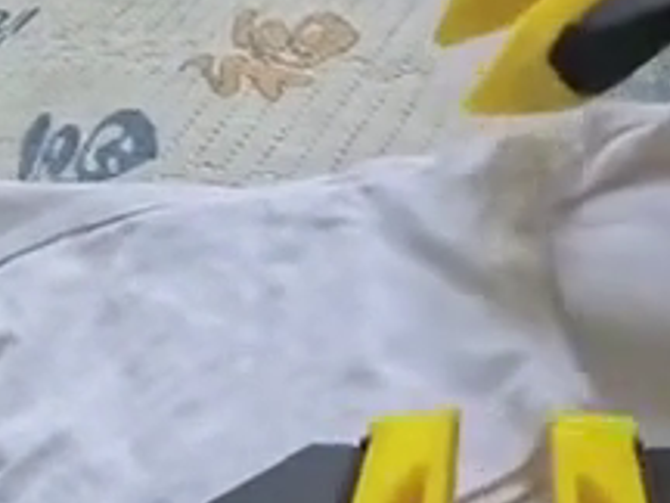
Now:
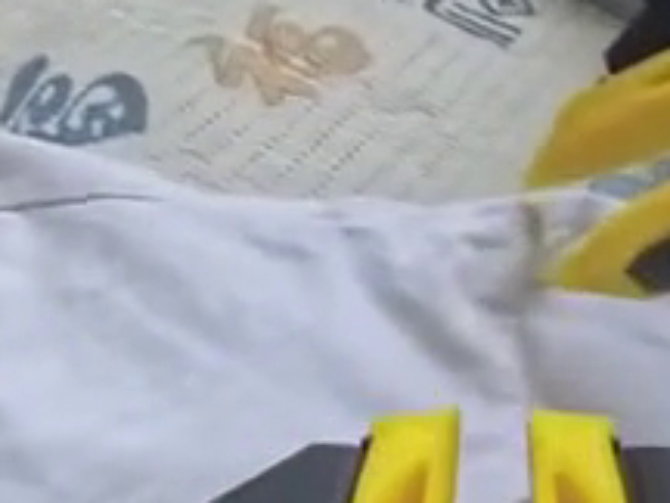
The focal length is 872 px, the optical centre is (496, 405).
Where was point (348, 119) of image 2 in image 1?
[350, 97]
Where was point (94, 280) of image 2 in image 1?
[136, 295]
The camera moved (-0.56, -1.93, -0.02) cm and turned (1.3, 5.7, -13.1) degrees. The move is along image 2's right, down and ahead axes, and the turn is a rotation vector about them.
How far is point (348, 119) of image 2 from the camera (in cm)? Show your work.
Match in image 1: (350, 97)
Lens distortion: too large to triangulate
Depth: about 34.5 cm
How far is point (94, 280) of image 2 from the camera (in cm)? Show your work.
Match in image 1: (136, 295)
Lens distortion: too large to triangulate
Depth: about 26.2 cm
